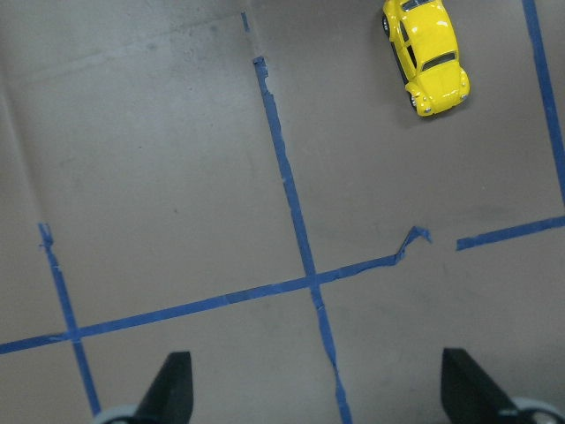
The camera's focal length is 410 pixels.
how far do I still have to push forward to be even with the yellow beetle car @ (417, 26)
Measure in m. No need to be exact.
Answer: around 0.19 meters
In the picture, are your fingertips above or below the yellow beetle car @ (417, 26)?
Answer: below
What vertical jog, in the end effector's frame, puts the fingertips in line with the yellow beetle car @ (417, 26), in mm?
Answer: up by 194 millimeters
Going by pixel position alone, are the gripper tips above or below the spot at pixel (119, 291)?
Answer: below
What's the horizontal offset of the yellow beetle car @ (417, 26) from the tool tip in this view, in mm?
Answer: right by 96 millimeters
